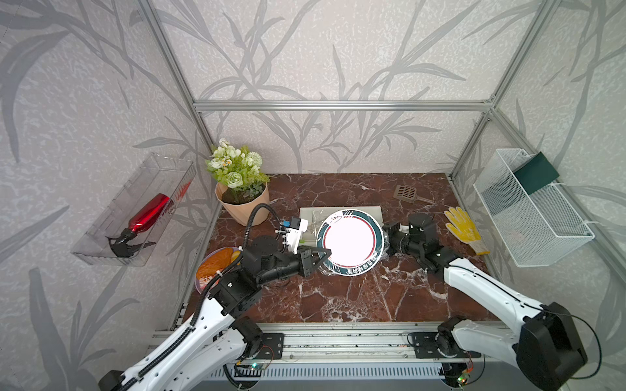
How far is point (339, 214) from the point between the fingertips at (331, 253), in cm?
10.6
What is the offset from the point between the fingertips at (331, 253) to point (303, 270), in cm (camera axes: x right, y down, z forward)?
-6.6, 2.2, -8.5
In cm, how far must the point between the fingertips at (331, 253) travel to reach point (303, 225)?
11.2
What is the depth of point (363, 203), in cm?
112.4
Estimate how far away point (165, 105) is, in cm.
83.9
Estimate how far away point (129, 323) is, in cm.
68.5
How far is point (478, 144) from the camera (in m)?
1.086
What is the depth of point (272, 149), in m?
1.155
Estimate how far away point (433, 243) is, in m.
0.633
